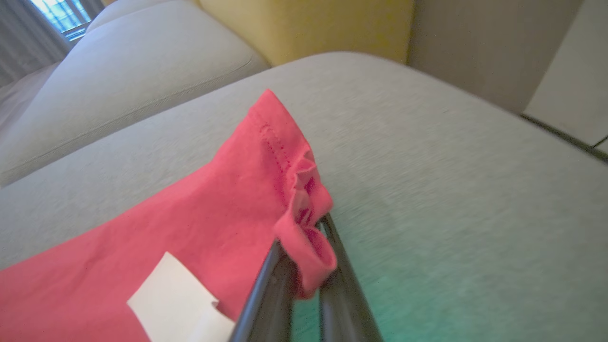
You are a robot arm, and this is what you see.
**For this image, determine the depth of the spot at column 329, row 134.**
19.1 centimeters.

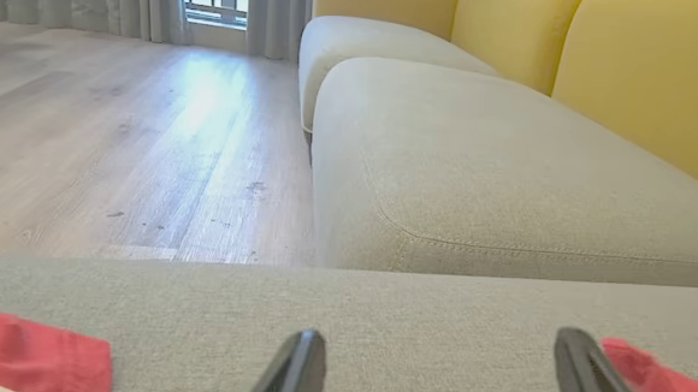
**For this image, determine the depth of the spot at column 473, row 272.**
55.0 centimeters.

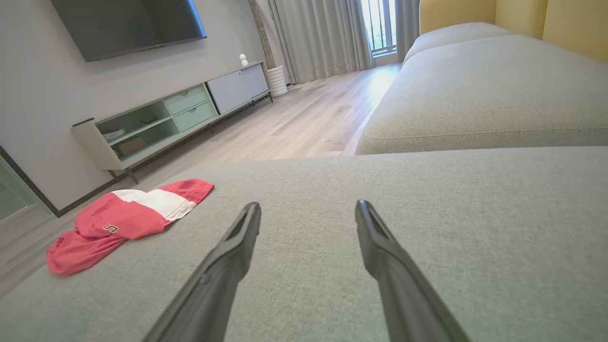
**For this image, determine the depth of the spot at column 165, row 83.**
222.4 centimeters.

